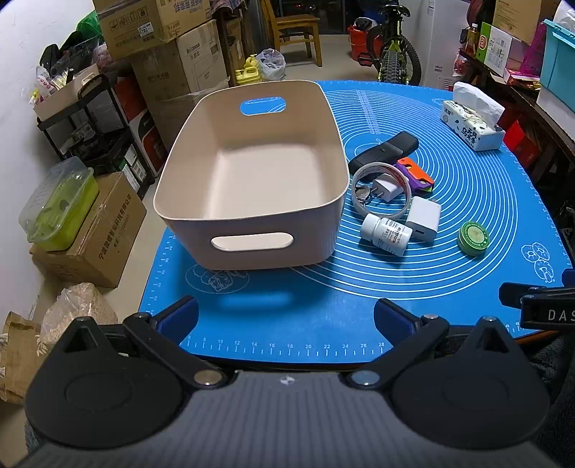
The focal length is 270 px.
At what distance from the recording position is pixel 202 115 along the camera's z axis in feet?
1.31

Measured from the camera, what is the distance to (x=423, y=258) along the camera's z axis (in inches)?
12.62

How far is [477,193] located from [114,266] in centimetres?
110.5

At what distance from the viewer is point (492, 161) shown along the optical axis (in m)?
0.42

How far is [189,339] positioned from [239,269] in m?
0.11

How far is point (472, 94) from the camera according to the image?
409mm

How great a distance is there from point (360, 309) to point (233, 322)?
149mm

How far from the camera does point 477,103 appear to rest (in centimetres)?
41.2

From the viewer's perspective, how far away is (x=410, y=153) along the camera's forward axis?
44.5 centimetres

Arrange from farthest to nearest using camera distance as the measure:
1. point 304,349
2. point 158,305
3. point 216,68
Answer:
point 216,68
point 158,305
point 304,349

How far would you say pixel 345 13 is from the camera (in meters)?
2.33

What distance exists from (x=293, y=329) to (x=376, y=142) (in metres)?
0.38

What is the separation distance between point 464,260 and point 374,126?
13.17 inches

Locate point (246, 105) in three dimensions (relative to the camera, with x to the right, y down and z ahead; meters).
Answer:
(-0.106, -0.327, 0.606)

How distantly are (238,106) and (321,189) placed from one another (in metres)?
0.22

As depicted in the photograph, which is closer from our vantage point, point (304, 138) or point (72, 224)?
point (304, 138)

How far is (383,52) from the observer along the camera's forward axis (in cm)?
91.9

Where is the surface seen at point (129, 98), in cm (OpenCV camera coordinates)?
(-69.1, -59.7, 89.8)

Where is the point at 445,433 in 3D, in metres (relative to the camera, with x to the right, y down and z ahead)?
(0.031, 0.039, 0.035)

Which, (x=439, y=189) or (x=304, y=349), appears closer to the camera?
(x=304, y=349)

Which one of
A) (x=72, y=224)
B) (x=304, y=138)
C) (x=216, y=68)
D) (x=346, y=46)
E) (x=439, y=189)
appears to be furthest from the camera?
(x=346, y=46)

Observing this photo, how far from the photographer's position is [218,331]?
0.959 ft

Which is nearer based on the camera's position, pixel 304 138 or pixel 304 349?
pixel 304 349
